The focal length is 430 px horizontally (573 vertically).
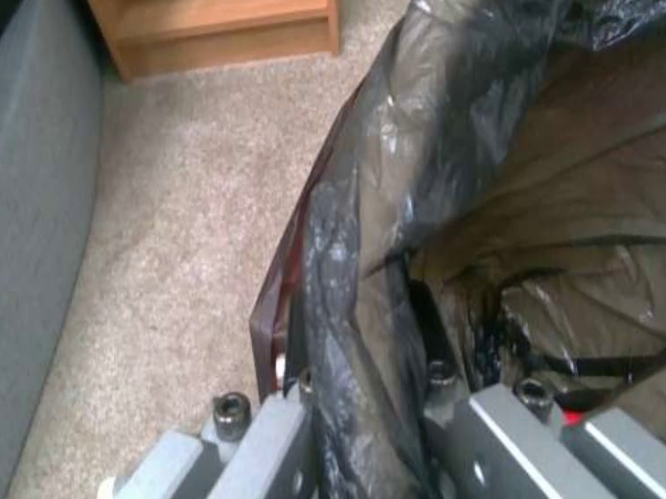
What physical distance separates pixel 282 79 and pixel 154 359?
1.325 ft

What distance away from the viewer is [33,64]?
55.1 centimetres

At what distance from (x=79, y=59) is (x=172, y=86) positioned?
0.516ft

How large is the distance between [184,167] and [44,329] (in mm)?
261

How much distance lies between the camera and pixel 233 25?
746 mm

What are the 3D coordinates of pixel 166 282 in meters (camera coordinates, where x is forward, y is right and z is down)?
(0.600, -0.230, 0.034)

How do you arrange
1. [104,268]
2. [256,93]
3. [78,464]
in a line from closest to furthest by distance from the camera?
[78,464], [104,268], [256,93]

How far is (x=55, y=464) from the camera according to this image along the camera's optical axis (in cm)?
51.3

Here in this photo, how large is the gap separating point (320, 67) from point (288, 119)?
0.344 ft

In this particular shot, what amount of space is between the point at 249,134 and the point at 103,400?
0.358m

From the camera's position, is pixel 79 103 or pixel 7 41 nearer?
pixel 7 41

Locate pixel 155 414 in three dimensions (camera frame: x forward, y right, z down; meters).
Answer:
(0.524, -0.216, 0.151)

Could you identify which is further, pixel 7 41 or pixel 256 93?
pixel 256 93

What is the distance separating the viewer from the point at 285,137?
68.3cm

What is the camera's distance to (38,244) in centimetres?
53.0

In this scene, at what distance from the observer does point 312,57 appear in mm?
769

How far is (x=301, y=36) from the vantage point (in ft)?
2.488

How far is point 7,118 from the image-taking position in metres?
0.493

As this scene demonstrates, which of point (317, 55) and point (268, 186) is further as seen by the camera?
point (317, 55)

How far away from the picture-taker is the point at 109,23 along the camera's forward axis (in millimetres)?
762

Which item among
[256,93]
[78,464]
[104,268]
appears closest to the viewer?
[78,464]

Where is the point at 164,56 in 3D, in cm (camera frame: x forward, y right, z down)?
(79.4, -30.8, -26.5)

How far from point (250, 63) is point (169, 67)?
0.158m
